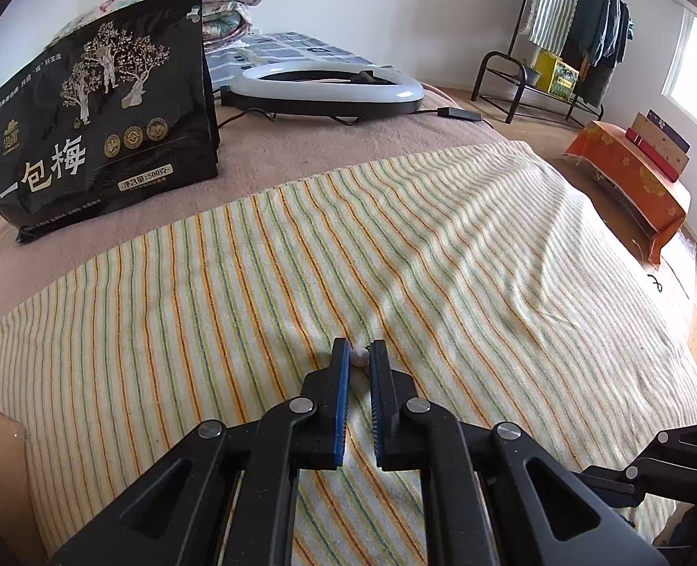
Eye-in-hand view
**Let me know the depth of the point at (472,490). [inches] A rough figure will do.**
2 inches

**The point at (270,52) and the point at (380,58): which is further from the camera?**
The point at (380,58)

**what's the real distance the point at (538,273) to the point at (380,58)
[inches] A rough figure will do.**
66 inches

**Of the point at (548,209) and the point at (205,124), which sits deeper in the scene?**
The point at (548,209)

**Find the depth of the point at (538,273). [inches] A rough figure will do.**
7 inches

**I'd like the distance from the camera to the point at (410,323). [inches] A rough figure will do.**
5 inches

